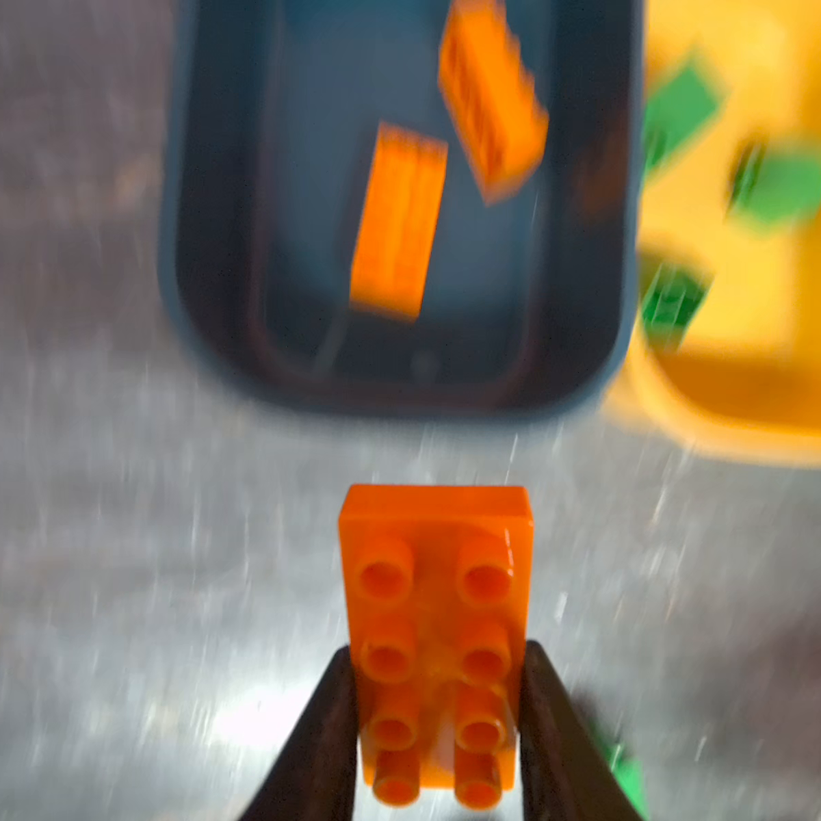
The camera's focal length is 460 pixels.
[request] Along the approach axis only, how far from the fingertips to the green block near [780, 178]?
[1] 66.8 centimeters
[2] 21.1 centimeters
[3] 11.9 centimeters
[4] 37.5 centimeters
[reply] [2] 21.1 centimeters
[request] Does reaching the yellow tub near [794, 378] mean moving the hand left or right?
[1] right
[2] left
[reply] [1] right
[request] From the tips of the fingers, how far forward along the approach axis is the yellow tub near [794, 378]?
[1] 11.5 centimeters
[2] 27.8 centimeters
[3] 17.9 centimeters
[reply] [3] 17.9 centimeters
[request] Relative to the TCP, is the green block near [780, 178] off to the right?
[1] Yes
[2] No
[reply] [1] Yes
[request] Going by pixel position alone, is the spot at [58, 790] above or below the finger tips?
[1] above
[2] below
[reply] [2] below
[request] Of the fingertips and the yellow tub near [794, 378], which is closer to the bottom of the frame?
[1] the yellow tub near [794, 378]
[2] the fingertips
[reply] [2] the fingertips
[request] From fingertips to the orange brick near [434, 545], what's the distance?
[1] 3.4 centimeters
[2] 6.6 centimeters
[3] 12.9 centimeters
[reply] [1] 3.4 centimeters
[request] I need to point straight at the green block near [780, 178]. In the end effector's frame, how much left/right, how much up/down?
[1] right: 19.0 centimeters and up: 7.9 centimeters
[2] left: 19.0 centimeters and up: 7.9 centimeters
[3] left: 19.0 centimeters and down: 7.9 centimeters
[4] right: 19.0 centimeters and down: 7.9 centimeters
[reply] [1] right: 19.0 centimeters and up: 7.9 centimeters
